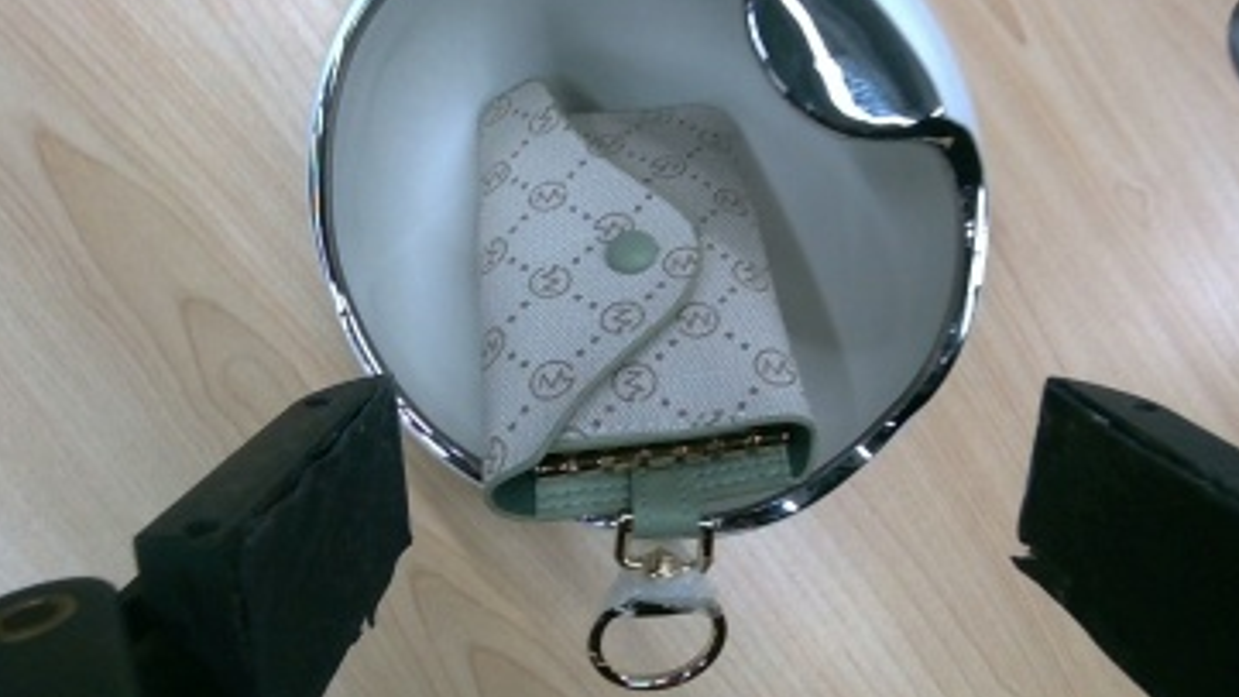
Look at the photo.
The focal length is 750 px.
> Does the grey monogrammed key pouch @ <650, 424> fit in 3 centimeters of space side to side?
No.
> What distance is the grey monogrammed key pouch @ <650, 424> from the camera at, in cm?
I'd say 13.5 centimeters.
